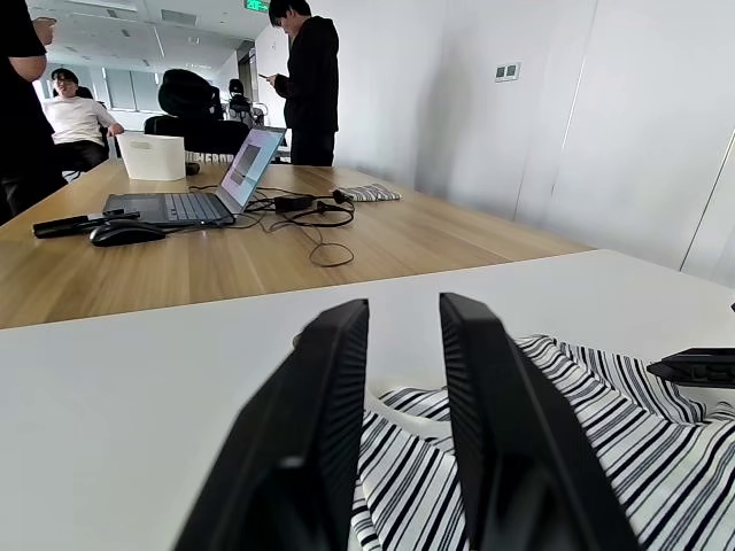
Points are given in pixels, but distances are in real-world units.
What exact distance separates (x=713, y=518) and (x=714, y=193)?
1047 mm

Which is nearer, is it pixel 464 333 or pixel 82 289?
pixel 464 333

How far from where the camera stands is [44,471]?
239 mm

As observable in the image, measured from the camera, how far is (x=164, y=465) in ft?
0.834

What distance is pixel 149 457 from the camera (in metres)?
0.259

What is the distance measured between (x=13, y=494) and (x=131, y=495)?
2.95 inches

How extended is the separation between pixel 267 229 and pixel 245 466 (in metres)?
0.783

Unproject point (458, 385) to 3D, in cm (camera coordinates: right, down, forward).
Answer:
(1.6, 1.8, 7.1)

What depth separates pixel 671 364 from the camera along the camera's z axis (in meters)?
0.330

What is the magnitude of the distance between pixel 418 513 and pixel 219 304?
0.327 metres

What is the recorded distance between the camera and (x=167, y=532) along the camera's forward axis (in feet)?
0.694

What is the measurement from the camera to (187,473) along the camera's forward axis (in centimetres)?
25.0

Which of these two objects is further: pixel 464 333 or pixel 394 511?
pixel 394 511

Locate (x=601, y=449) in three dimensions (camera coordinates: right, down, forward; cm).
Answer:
(17.0, 11.9, 26.8)

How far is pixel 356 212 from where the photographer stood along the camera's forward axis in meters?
1.037

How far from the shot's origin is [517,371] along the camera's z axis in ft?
0.212

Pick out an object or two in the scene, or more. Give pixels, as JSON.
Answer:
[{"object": "laptop", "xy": [219, 195]}]

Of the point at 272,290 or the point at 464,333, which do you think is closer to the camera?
the point at 464,333
